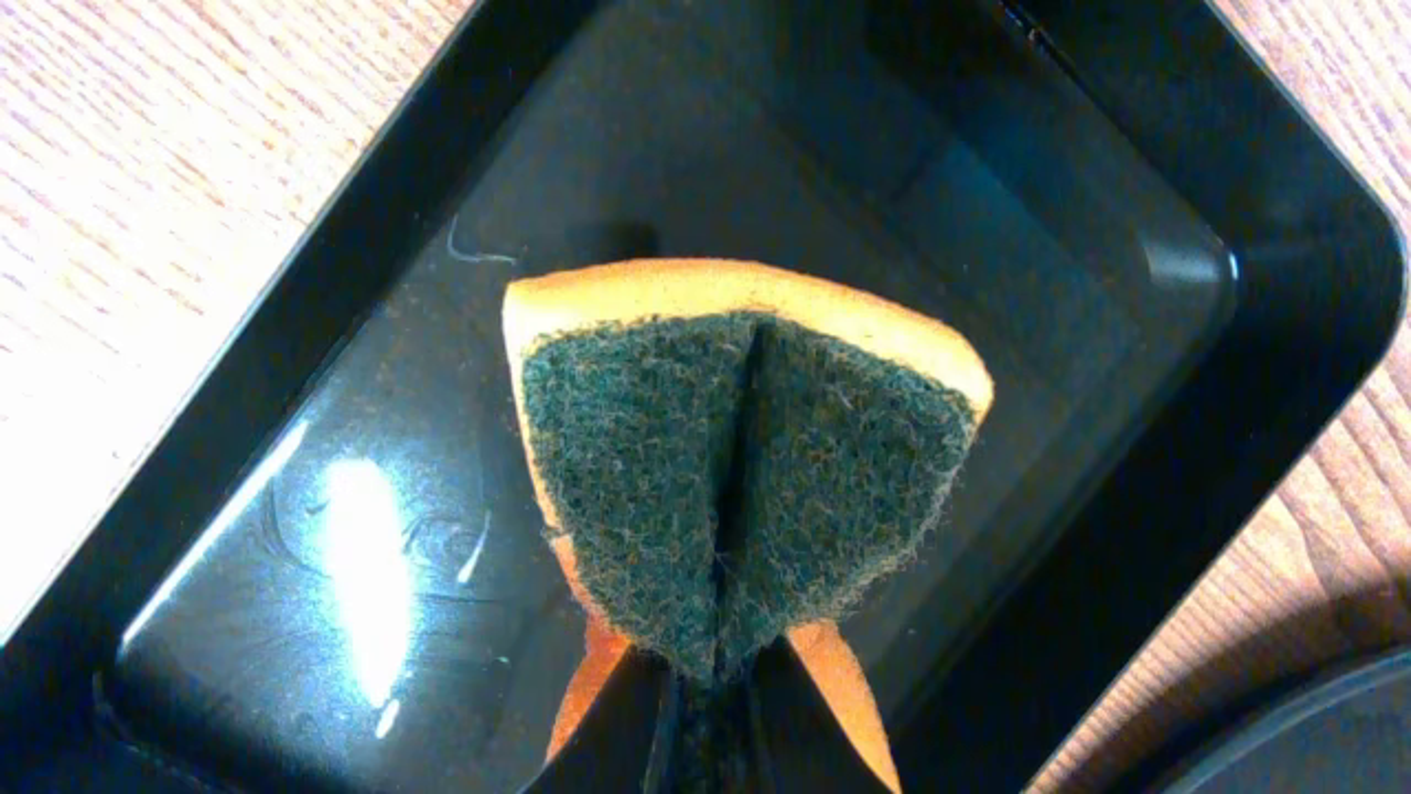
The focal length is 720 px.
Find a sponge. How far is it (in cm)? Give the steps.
Pixel: (752, 406)
Endpoints: (535, 479), (962, 460)
Apparent size = √((962 − 535)² + (479 − 460)²) = 427 px
Actual size ≈ 4.6 cm
Depth = focal length × actual size / apparent size = 720 × 4.6 / 427 = 7.8 cm
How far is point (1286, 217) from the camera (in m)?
0.17
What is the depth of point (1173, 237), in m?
0.18
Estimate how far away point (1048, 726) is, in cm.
16.3
